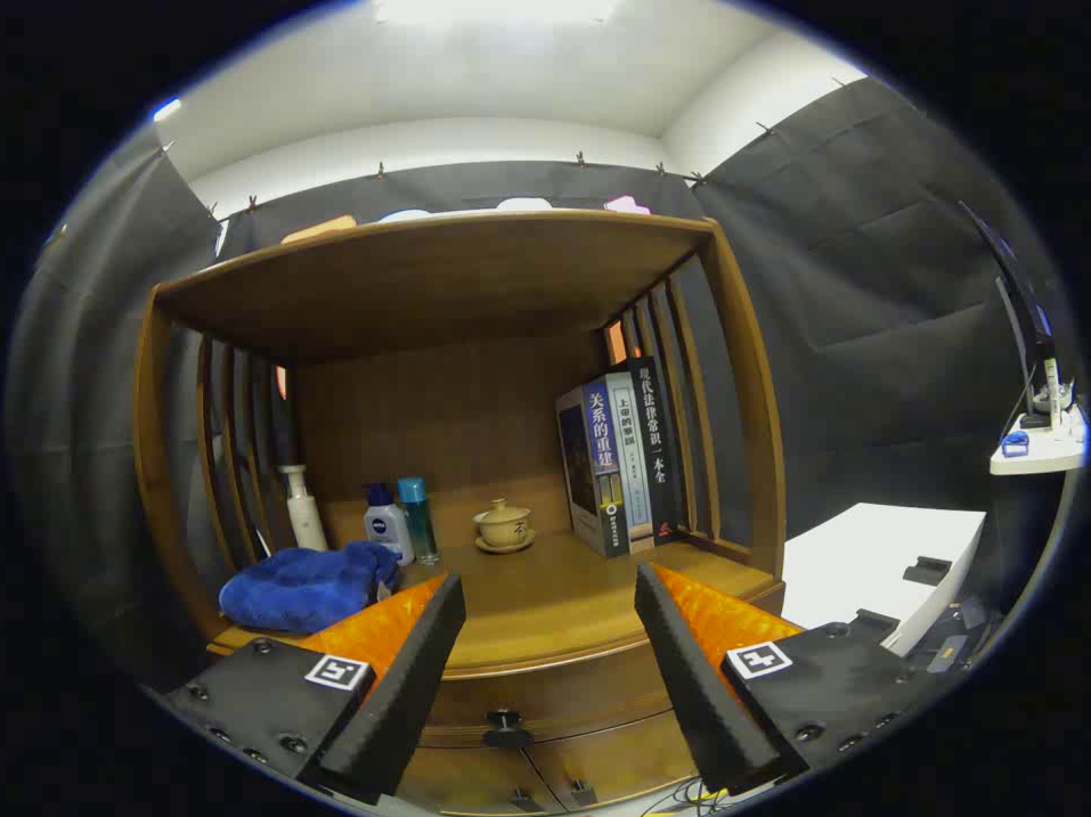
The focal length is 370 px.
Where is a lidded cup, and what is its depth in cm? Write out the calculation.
Location: (503, 524)
Edges: (473, 527), (529, 524)
Apparent size = √((529 − 473)² + (527 − 524)²) = 56 px
True size ≈ 8.0 cm
Depth = focal length × true size ÷ apparent size = 370 × 8.0 ÷ 56 = 52.9 cm
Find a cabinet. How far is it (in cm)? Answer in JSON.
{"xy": [489, 638], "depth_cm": 26.7}
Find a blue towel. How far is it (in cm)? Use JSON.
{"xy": [307, 587], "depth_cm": 25.5}
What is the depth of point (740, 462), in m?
0.972
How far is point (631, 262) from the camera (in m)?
0.354
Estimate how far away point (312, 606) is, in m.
0.232
